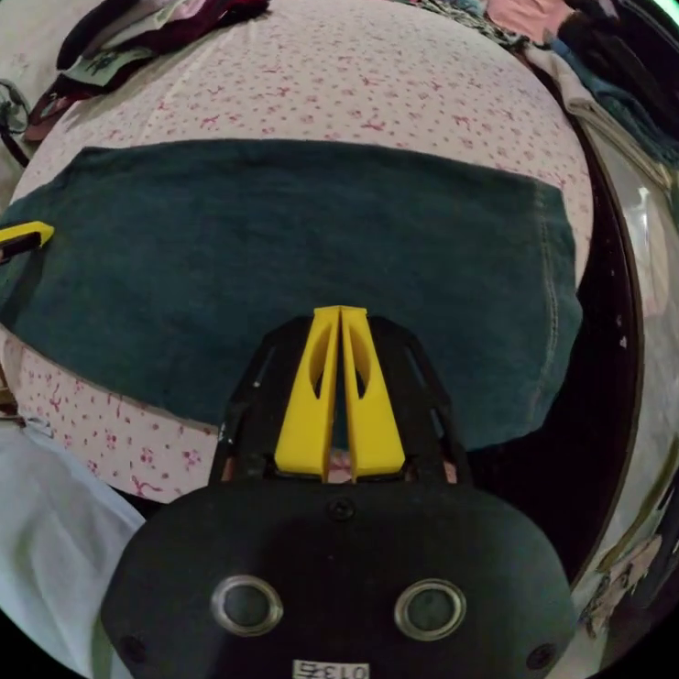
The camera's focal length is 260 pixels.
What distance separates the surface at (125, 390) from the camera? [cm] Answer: 17.5
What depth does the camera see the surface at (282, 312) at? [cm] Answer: 18.9
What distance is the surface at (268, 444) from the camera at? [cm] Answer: 6.6
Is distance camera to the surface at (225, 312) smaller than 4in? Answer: No
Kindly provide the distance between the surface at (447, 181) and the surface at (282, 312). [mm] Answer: 186
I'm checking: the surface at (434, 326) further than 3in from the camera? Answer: Yes
